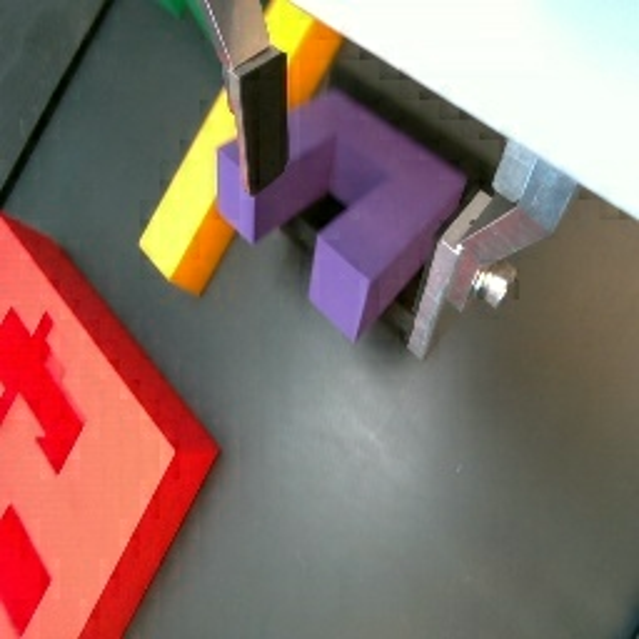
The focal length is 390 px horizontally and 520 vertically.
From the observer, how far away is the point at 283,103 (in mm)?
157

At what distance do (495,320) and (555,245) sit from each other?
0.158 feet

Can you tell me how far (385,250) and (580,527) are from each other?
155 millimetres

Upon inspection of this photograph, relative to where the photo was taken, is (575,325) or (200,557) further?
(200,557)

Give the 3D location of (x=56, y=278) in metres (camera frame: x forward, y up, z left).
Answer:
(0.292, 0.025, 0.193)

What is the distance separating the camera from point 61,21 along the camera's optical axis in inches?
14.61

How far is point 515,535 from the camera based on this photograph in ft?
0.702

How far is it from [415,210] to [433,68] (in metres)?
0.127

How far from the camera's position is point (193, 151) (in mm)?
278

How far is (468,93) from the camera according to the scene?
0.072m

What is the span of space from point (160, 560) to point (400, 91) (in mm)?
303

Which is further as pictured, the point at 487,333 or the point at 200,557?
the point at 200,557

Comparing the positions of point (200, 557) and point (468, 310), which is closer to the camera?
point (468, 310)

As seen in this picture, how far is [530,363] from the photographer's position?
0.739 feet

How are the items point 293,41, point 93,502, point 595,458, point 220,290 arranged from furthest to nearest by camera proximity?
point 220,290 > point 293,41 > point 93,502 > point 595,458

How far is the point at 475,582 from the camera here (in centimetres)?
21.6

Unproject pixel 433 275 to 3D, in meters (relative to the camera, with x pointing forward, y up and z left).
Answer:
(0.115, 0.010, -0.036)

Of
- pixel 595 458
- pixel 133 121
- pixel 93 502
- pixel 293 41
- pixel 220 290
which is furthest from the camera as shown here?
pixel 133 121

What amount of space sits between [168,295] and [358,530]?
0.194 metres

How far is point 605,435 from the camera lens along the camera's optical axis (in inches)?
8.21

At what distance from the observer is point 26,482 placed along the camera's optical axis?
0.255 metres

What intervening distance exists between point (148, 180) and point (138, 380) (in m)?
0.144

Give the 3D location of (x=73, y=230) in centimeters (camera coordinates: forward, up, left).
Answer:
(35.3, 6.3, 21.7)
